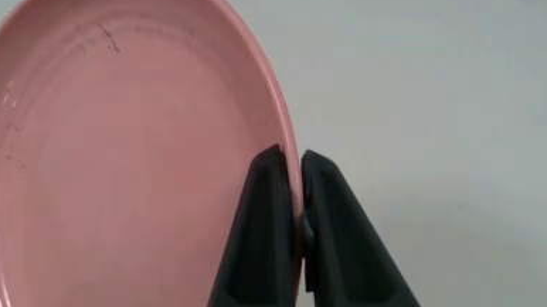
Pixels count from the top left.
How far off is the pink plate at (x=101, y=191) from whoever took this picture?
Approx. 161 millimeters
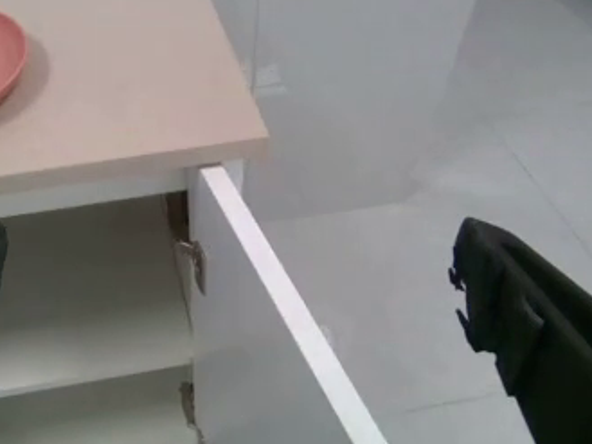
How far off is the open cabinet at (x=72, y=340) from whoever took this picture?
Approx. 677 millimeters
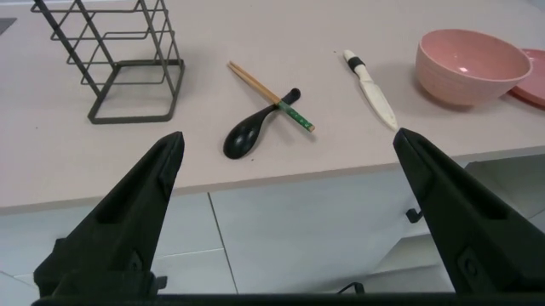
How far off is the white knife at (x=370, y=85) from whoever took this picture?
Approx. 448 millimeters
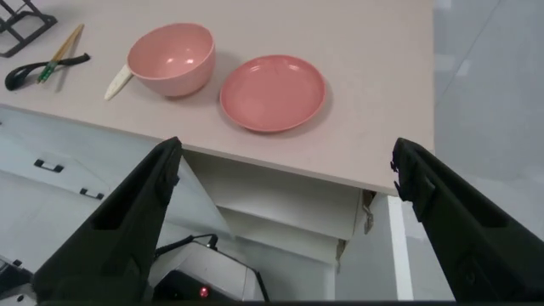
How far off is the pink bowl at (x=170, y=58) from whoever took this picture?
Approx. 508 millimeters
